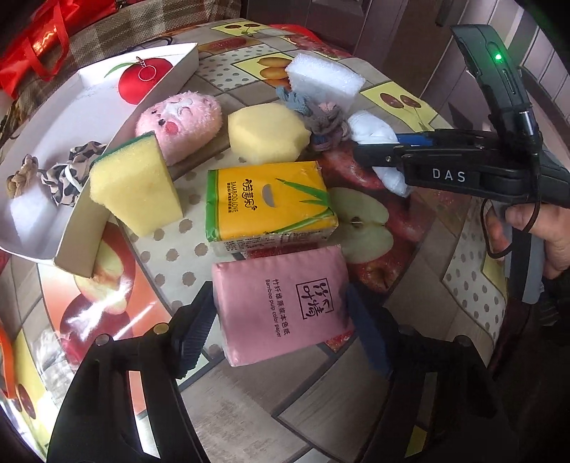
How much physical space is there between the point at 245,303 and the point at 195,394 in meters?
0.070

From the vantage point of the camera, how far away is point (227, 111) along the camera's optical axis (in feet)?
0.628

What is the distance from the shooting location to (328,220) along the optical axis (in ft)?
0.384

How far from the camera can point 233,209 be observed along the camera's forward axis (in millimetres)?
115

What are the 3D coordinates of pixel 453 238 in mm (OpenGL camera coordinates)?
(168, -5, -166)

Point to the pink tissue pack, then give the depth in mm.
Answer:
[281,303], 98 mm

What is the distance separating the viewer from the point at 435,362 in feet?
0.175

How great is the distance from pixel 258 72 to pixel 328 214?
24.4cm

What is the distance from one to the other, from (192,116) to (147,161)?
65mm

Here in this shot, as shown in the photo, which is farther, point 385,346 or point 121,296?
point 121,296

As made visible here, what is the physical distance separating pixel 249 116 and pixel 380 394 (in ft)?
0.723

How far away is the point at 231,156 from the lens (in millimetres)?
165

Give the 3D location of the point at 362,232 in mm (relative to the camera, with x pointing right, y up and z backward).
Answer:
(59, 0, -153)

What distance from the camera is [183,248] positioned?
0.426 ft

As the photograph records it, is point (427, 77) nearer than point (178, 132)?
No

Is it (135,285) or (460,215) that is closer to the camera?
(135,285)

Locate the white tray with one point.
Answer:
[67, 245]

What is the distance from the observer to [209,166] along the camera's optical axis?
159 mm

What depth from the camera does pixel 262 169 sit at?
130 mm
